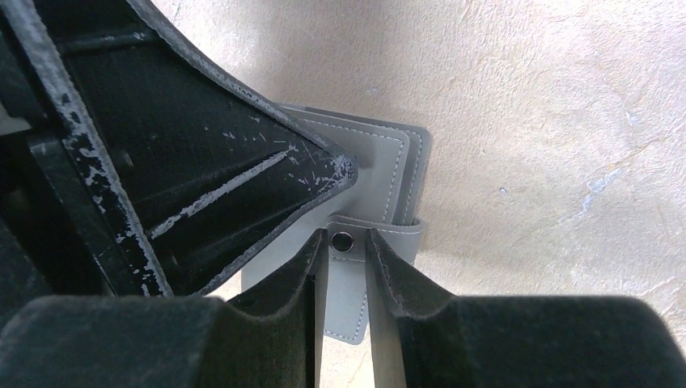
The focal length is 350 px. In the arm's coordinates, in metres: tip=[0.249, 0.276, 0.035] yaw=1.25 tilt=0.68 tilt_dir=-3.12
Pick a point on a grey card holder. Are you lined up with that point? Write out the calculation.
Grey card holder: at (389, 145)
Spot straight below the gripper: (348, 232)
Gap right in the image ~ 0.017 m
Gap up in the image ~ 0.037 m
Image right, in the arm's axes = (cos(yaw), sin(yaw)) = (cos(1.25), sin(1.25)) = (0.315, 0.949)
Image up, in the arm's axes = (-sin(yaw), cos(yaw)) = (-0.949, 0.315)
Move = gap right * image right + gap up * image up = 0.017 * (0.315, 0.949) + 0.037 * (-0.949, 0.315) = (-0.030, 0.028) m
New position = tip + move = (0.249, 0.276) + (-0.030, 0.028) = (0.219, 0.304) m
Distance to move = sqrt((-0.030)**2 + 0.028**2) = 0.041 m
Lined up (within 0.02 m)? 0.041 >= 0.02, so no
